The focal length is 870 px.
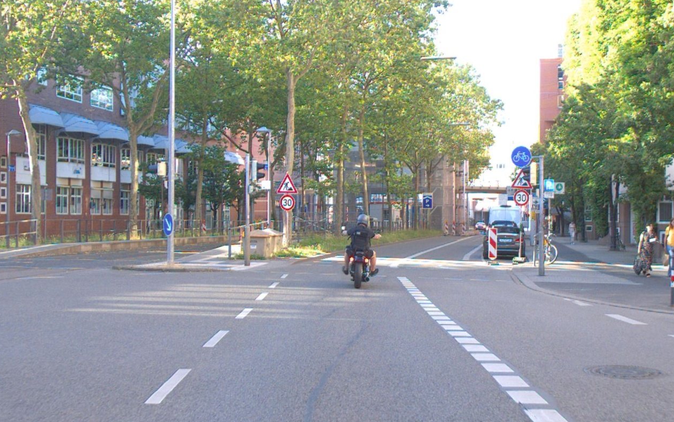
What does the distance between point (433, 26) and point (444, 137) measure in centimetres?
3128

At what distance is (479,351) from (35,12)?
31237 millimetres

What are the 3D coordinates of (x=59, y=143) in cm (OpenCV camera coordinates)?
(-2154, -497, 6783)

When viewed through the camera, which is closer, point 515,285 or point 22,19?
point 515,285

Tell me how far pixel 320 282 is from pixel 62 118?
5223cm

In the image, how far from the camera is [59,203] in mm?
67865

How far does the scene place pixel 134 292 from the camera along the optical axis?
671 inches

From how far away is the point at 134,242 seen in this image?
4230 cm

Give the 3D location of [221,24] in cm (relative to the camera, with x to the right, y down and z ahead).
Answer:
(-439, -678, 3315)

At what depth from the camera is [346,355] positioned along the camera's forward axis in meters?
9.26

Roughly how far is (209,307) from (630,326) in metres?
6.67

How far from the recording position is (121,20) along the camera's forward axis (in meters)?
36.0

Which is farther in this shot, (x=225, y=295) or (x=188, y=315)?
(x=225, y=295)

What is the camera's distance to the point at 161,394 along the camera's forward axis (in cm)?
724

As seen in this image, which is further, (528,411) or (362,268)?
(362,268)

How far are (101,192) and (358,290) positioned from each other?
59.9 meters

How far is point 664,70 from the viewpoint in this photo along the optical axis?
2737 cm

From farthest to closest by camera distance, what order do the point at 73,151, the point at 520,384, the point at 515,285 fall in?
the point at 73,151
the point at 515,285
the point at 520,384

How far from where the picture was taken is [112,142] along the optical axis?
76079mm

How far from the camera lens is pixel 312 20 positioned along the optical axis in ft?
102

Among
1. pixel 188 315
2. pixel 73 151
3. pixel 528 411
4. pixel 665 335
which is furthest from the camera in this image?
pixel 73 151

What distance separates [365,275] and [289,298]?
9.34 feet

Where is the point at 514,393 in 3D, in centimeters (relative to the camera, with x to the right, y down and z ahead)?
(151, 148, 733)
